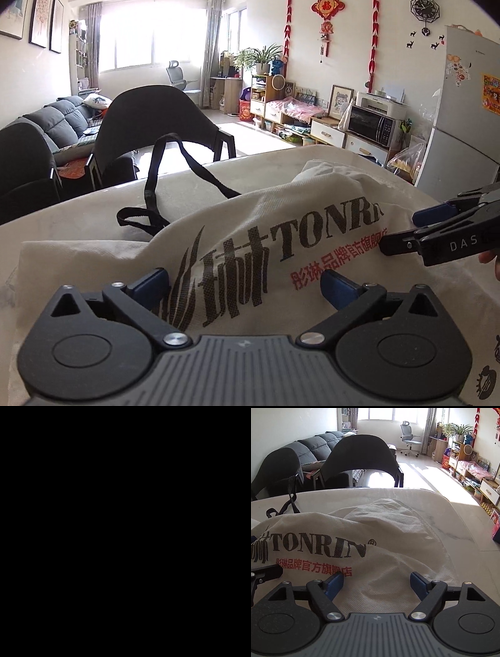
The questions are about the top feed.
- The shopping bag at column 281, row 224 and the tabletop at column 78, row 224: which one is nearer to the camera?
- The shopping bag
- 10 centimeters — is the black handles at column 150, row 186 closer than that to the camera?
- No
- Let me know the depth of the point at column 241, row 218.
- 16.4 centimeters
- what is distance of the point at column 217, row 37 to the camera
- 373.5 centimeters
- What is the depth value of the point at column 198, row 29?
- 353.8 centimeters
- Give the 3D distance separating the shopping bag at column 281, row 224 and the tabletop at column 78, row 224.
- 21.2 centimeters
